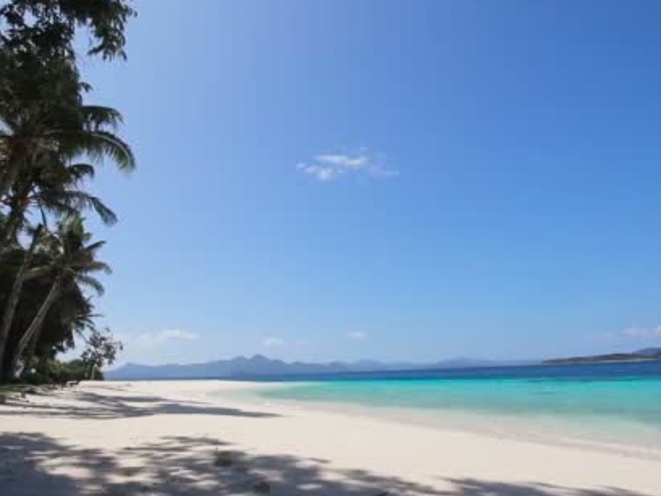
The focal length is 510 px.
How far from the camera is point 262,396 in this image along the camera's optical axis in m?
28.3

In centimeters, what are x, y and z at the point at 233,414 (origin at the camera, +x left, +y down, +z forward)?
(219, 375, 1134)

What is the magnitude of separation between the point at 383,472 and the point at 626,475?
2467mm

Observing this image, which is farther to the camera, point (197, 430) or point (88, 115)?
point (88, 115)

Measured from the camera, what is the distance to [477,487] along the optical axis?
378 centimetres

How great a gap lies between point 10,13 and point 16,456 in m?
4.23

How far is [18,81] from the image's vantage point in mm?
5040

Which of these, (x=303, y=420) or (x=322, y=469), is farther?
(x=303, y=420)

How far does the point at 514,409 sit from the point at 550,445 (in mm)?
9029

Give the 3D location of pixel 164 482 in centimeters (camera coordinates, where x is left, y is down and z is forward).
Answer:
(117, 165, 351)

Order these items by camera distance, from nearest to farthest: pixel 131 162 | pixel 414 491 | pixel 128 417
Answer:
pixel 414 491
pixel 128 417
pixel 131 162

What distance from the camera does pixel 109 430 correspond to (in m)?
6.64

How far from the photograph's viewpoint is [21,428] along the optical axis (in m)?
6.23

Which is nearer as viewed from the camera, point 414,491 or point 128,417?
point 414,491

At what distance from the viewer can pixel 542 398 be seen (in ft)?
72.2

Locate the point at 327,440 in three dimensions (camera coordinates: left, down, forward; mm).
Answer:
(52, 2535, 6694)

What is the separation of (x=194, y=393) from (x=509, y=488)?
28644 mm

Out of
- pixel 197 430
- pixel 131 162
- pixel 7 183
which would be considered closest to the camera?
pixel 197 430

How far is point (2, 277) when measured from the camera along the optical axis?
23005mm

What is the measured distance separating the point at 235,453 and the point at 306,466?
37.7 inches

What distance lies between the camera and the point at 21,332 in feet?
93.1

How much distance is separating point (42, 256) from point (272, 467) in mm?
25186

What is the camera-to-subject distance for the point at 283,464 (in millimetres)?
4412
